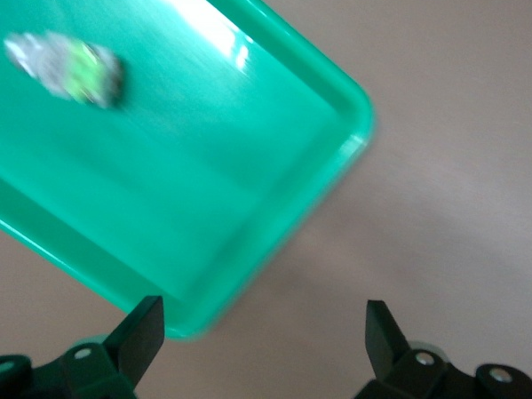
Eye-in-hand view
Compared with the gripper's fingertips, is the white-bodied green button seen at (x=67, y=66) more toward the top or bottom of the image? Top.
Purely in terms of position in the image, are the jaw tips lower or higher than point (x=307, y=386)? Higher.
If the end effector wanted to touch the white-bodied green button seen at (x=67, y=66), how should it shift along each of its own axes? 5.4 in to the left, 5.5 in up and 3.0 in forward.
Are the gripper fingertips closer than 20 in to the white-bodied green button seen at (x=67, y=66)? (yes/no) Yes.
